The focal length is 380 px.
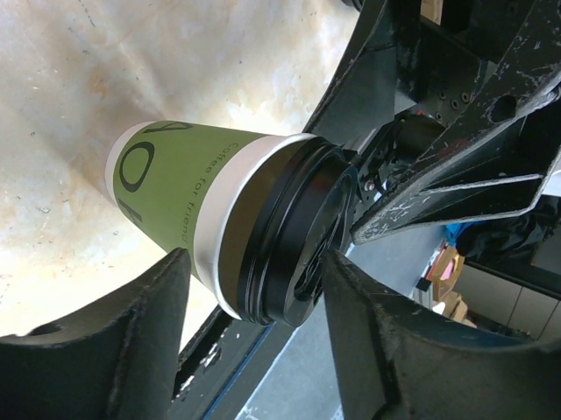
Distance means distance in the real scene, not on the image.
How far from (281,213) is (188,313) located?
0.203 m

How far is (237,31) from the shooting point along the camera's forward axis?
252 mm

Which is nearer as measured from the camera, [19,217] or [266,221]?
[266,221]

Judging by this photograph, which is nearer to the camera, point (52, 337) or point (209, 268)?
point (52, 337)

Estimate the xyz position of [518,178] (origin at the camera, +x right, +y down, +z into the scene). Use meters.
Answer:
(0.097, -0.013, 0.160)

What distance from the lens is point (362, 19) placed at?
0.612 ft

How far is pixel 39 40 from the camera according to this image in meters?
0.164

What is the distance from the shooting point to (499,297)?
447.6 cm

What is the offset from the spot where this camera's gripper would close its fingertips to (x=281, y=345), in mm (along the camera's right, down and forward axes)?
(11, 139, 296)

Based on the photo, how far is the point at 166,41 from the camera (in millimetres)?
214

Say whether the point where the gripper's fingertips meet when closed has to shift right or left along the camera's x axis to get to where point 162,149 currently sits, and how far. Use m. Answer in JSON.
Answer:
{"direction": "left", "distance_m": 0.047}

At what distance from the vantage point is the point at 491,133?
0.454 ft

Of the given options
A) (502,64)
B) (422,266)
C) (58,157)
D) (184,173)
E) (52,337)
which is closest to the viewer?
(52,337)

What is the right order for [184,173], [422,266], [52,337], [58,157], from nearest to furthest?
[52,337] < [184,173] < [58,157] < [422,266]

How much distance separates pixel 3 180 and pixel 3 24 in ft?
0.228

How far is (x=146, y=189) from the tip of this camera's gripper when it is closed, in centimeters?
6.7

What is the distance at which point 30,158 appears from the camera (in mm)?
177

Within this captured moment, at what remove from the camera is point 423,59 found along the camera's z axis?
0.202 m

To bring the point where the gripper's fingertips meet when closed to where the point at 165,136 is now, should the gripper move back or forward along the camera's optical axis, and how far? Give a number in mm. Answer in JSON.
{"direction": "forward", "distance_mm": 40}

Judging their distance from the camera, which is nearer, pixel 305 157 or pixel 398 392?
pixel 398 392

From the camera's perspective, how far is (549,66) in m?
0.120

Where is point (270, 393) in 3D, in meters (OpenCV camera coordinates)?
(-0.013, 0.226, 0.465)

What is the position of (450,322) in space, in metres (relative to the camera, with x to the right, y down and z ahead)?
(0.036, 0.024, 0.082)

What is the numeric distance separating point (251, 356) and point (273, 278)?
0.291 meters

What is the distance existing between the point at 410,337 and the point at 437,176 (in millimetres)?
104

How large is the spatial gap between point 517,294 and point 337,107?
198.93 inches

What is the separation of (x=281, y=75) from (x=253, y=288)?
8.24 inches
